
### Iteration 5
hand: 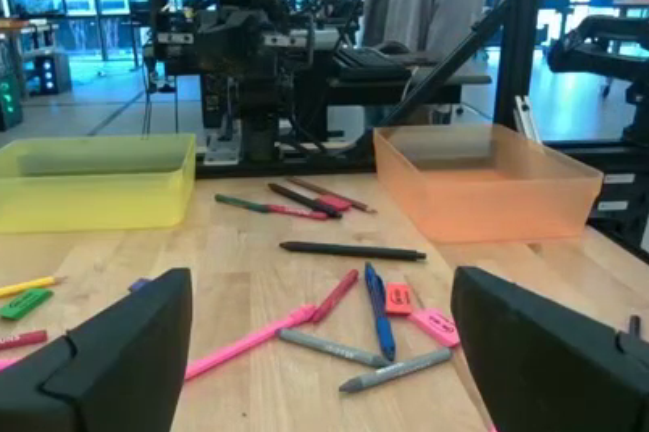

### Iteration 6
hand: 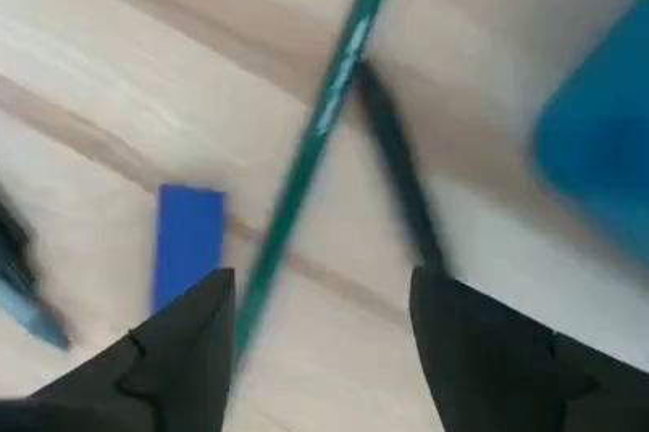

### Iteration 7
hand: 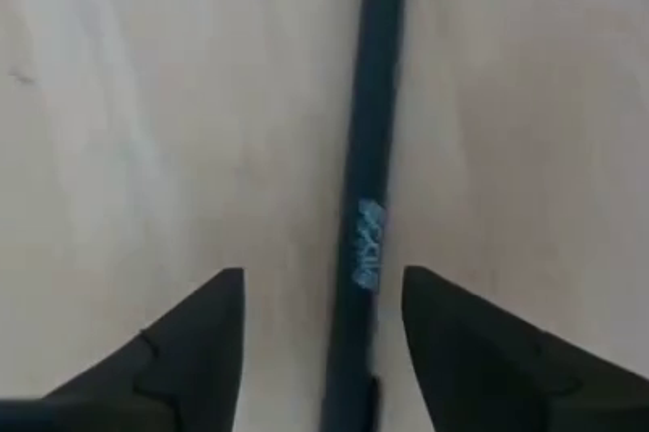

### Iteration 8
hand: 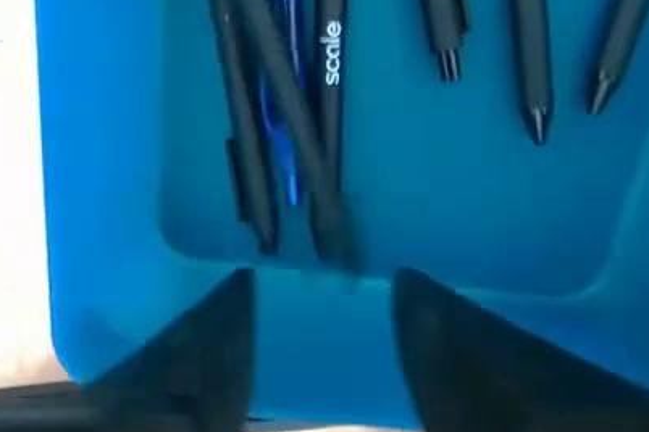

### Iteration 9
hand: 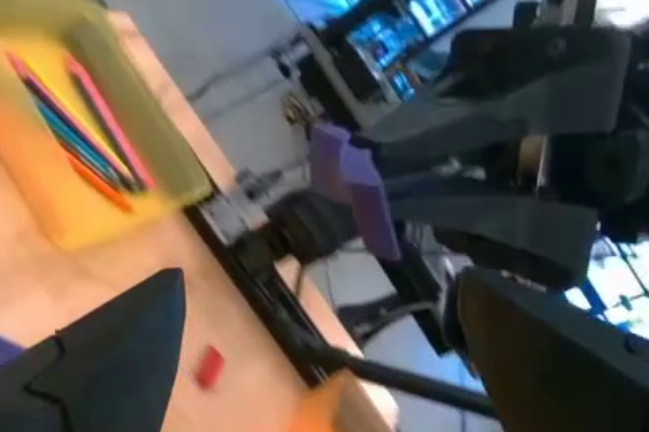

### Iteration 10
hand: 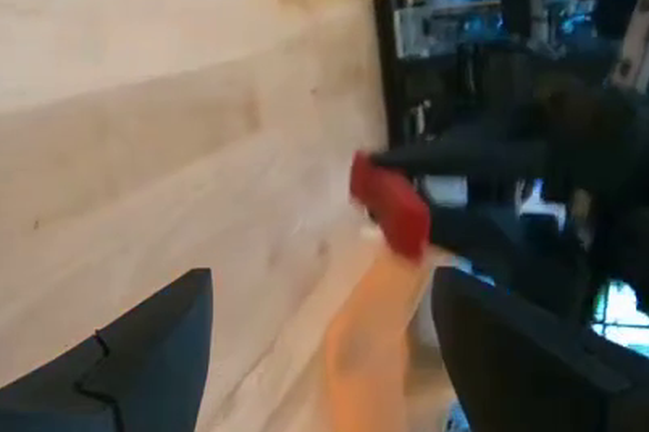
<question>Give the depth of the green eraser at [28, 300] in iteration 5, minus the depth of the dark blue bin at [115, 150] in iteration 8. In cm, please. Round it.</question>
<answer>30</answer>
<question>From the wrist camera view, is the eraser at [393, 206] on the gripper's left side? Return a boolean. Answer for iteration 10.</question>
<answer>False</answer>
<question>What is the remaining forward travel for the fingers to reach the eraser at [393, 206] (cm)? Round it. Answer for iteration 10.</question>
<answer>6</answer>
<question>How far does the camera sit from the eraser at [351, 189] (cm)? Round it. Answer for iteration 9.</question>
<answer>14</answer>
